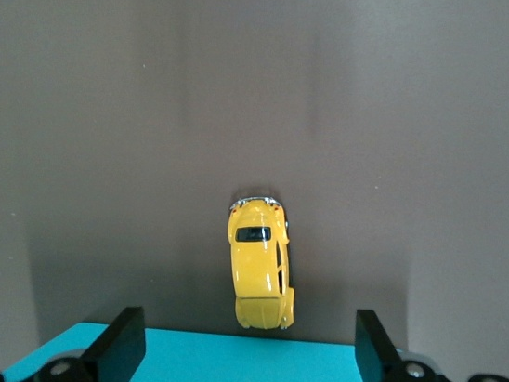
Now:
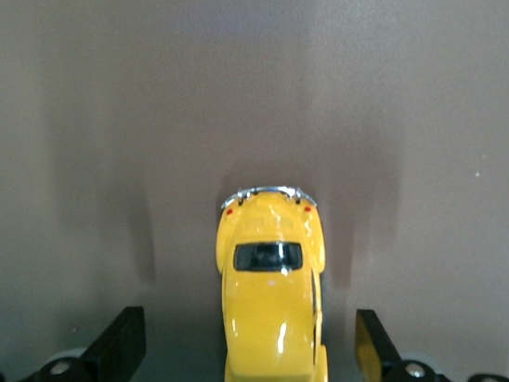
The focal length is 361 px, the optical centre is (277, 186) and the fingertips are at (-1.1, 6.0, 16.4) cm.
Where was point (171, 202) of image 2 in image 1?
[202, 206]
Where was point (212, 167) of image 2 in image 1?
[224, 187]
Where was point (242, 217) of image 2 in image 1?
[241, 214]
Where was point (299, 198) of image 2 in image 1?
[272, 203]
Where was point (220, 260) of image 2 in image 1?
[229, 238]
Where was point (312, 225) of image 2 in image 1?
[279, 217]
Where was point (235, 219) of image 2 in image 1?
[237, 215]
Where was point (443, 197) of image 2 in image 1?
[357, 201]
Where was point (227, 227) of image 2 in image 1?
[233, 219]
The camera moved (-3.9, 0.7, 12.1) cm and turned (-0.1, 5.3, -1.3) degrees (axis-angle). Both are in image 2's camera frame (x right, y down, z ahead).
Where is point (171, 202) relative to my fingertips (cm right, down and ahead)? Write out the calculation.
Match in image 1: (202, 206)
Lens distortion: small
With the camera's turn undone = (202, 206) rotated by (0.1, -5.3, 1.3) degrees = (166, 204)
Shift in x = 166 − 171 = -5 px, too small to triangulate
Estimated depth ≈ 16.5 cm
Right of the camera = (x − centre x) × depth / focal length = (171 − 277) × 16.5 / 361 = -4.8 cm
Down from the camera = (y − centre y) × depth / focal length = (202 − 186) × 16.5 / 361 = 0.7 cm
From the fingertips = (right, down, depth) − fingertips = (-4.8, 0.7, 16.5) − (-1.1, 6.0, 16.4) = (-3.7, -5.3, 0.1) cm
Would closing now pinch that exact spot? no
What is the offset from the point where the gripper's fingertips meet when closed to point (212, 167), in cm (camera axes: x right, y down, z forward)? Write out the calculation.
Match in image 1: (224, 187)
Lens distortion: small
With the camera's turn undone = (224, 187) rotated by (0.1, -5.3, 1.3) degrees = (189, 185)
Shift in x = 189 − 212 = -23 px
Pixels from centre = 189 − 277 = -88 px
Depth = (focal length × move right − pixels from centre × move ahead) / shift = (361 × (-3.9) − (-88) × 12.1) / (-23) = (-1407.9 − (-1064.8)) / (-23) = -343.1 / (-23) = 14.9 cm
Right of the camera = (x − centre x) × depth / focal length = (212 − 277) × 14.9 / 361 = -2.7 cm
Down from the camera = (y − centre y) × depth / focal length = (167 − 186) × 14.9 / 361 = -0.8 cm
From the fingertips = (right, down, depth) − fingertips = (-2.7, -0.8, 14.9) − (-1.1, 6.0, 16.4) = (-1.6, -6.8, -1.5) cm
Would closing now pinch that exact spot? no
